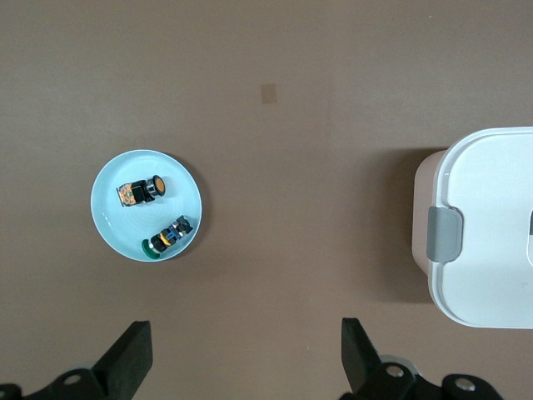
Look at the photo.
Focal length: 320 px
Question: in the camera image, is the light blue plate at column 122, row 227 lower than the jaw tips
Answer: no

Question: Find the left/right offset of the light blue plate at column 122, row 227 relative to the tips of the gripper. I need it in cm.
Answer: 23.6 centimetres left

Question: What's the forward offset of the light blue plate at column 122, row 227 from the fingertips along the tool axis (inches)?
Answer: 14.8 inches

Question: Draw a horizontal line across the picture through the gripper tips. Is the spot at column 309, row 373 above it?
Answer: no

